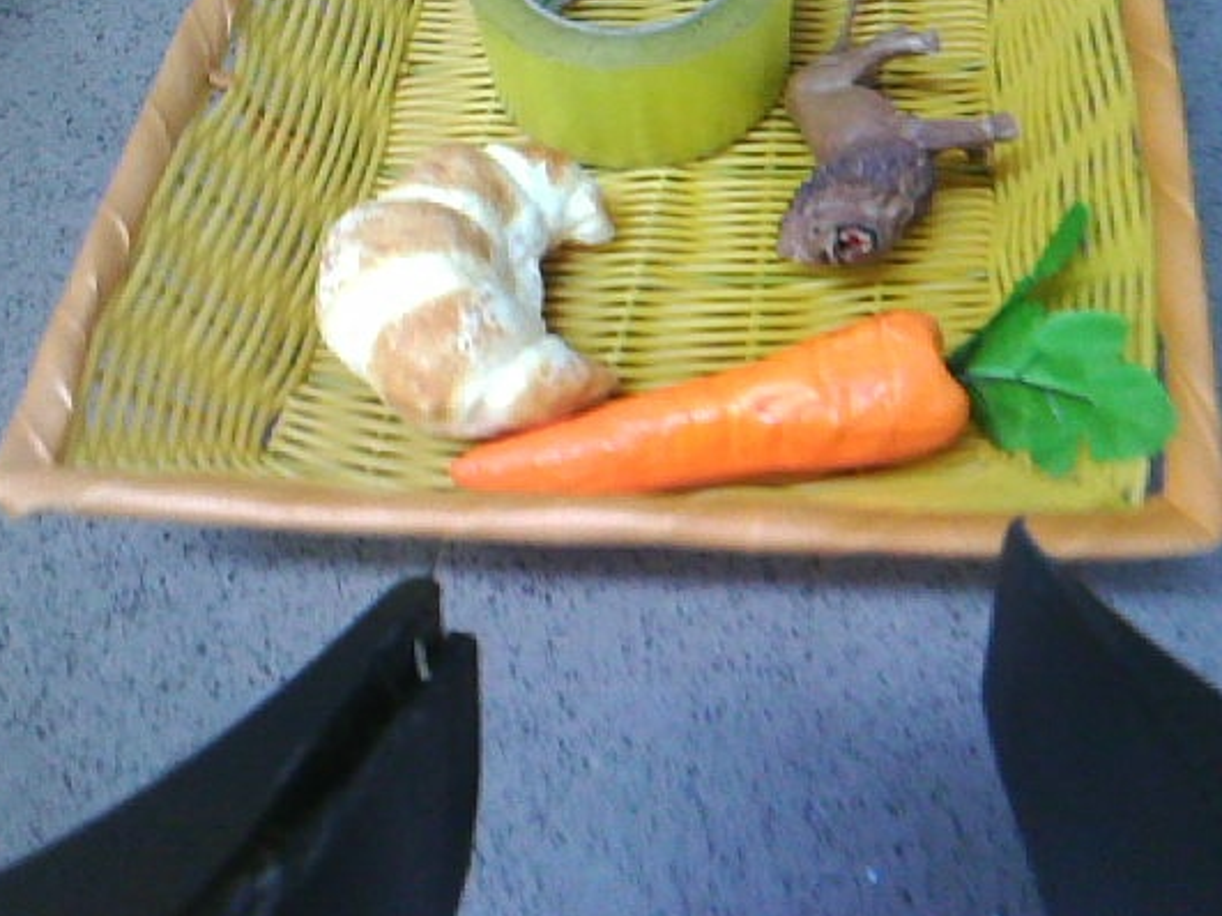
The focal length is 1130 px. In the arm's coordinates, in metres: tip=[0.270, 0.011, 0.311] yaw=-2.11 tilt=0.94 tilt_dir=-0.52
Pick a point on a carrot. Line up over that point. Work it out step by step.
Carrot: pixel (864, 392)
Going straight down, the gripper lands at: (761, 910)
Error right in the picture: about 0.032 m
Error up in the picture: about 0.114 m
Picture right, in the arm's axes = (cos(yaw), sin(yaw)) = (cos(-2.11), sin(-2.11)) = (-0.513, -0.858)
Picture up, in the arm's axes = (-sin(yaw), cos(yaw)) = (0.858, -0.513)
Move = error right * picture right + error up * picture up = 0.032 * (-0.513, -0.858) + 0.114 * (0.858, -0.513) = (0.081, -0.086) m
Target = tip + move = (0.270, 0.011) + (0.081, -0.086) = (0.351, -0.075) m
Length of the move = sqrt(0.081^2 + (-0.086)^2) = 0.118 m
Already lined up (within 0.02 m)? 0.118 >= 0.02, so no
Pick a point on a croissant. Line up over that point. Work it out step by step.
Croissant: pixel (429, 288)
Going straight down, the gripper lands at: (761, 910)
Error right in the picture: about -0.083 m
Error up in the picture: about 0.145 m
Picture right, in the arm's axes = (cos(yaw), sin(yaw)) = (cos(-2.11), sin(-2.11)) = (-0.513, -0.858)
Picture up, in the arm's axes = (-sin(yaw), cos(yaw)) = (0.858, -0.513)
Move = error right * picture right + error up * picture up = -0.083 * (-0.513, -0.858) + 0.145 * (0.858, -0.513) = (0.167, -0.003) m
Target = tip + move = (0.270, 0.011) + (0.167, -0.003) = (0.437, 0.008) m
Length of the move = sqrt(0.167^2 + (-0.003)^2) = 0.167 m
Already lined up (within 0.02 m)? 0.167 >= 0.02, so no
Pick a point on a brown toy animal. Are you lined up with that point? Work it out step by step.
Brown toy animal: pixel (871, 185)
Going straight down, the gripper lands at: (761, 910)
Error right in the picture: about 0.041 m
Error up in the picture: about 0.188 m
Picture right, in the arm's axes = (cos(yaw), sin(yaw)) = (cos(-2.11), sin(-2.11)) = (-0.513, -0.858)
Picture up, in the arm's axes = (-sin(yaw), cos(yaw)) = (0.858, -0.513)
Move = error right * picture right + error up * picture up = 0.041 * (-0.513, -0.858) + 0.188 * (0.858, -0.513) = (0.140, -0.132) m
Target = tip + move = (0.270, 0.011) + (0.140, -0.132) = (0.410, -0.121) m
Length of the move = sqrt(0.140^2 + (-0.132)^2) = 0.192 m
Lined up (within 0.02 m)? 0.192 >= 0.02, so no
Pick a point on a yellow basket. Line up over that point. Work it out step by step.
Yellow basket: pixel (189, 397)
Going straight down, the gripper lands at: (761, 910)
Error right in the picture: about -0.151 m
Error up in the picture: about 0.124 m
Picture right, in the arm's axes = (cos(yaw), sin(yaw)) = (cos(-2.11), sin(-2.11)) = (-0.513, -0.858)
Picture up, in the arm's axes = (-sin(yaw), cos(yaw)) = (0.858, -0.513)
Move = error right * picture right + error up * picture up = -0.151 * (-0.513, -0.858) + 0.124 * (0.858, -0.513) = (0.184, 0.066) m
Target = tip + move = (0.270, 0.011) + (0.184, 0.066) = (0.454, 0.077) m
Length of the move = sqrt(0.184^2 + 0.066^2) = 0.195 m
Already lined up (within 0.02 m)? 0.195 >= 0.02, so no
